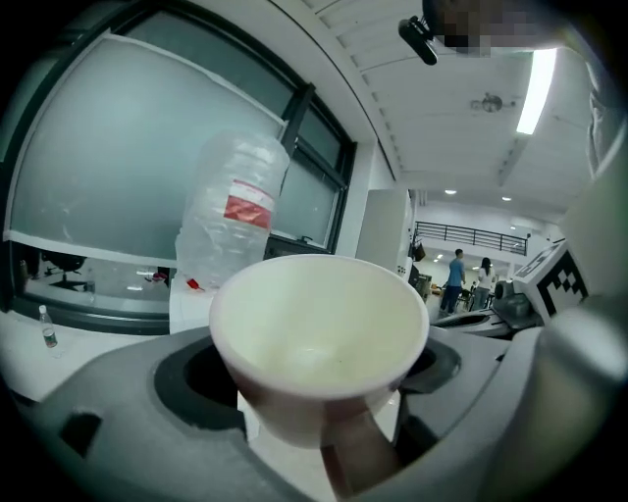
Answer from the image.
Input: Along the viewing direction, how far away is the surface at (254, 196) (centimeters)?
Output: 34.7cm
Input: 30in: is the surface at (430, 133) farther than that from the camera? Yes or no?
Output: yes
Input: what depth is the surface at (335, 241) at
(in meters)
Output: 1.585m
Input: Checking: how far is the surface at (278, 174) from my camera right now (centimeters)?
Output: 40.1cm
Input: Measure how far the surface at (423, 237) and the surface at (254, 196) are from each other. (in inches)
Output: 322.5in
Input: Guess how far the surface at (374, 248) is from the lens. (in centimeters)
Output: 135.8cm
